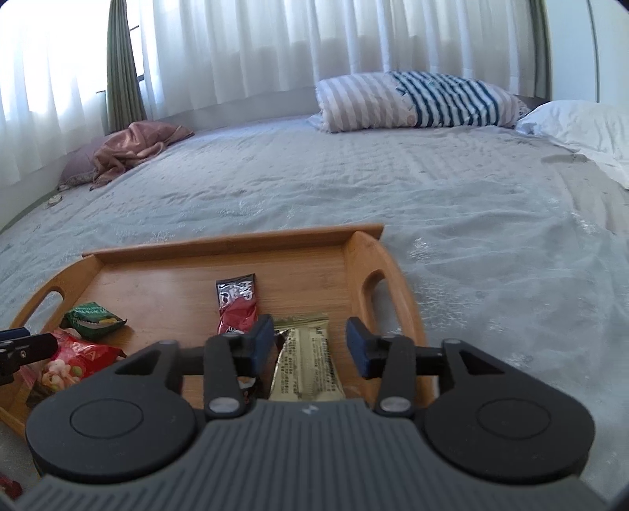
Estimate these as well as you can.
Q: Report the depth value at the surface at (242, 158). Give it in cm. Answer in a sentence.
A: Seen from the camera, the surface at (242, 158) lies at a depth of 70.8 cm.
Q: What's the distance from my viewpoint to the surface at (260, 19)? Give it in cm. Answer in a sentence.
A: Relative to the camera, the surface at (260, 19) sits at a depth of 110.6 cm.
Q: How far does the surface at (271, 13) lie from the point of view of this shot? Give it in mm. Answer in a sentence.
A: Along the camera's viewing axis, the surface at (271, 13) is 1086 mm out.
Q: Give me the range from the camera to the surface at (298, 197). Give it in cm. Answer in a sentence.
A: The camera sees the surface at (298, 197) at a depth of 39.7 cm.
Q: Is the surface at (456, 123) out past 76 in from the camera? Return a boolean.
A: False
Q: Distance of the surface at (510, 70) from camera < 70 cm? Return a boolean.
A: False
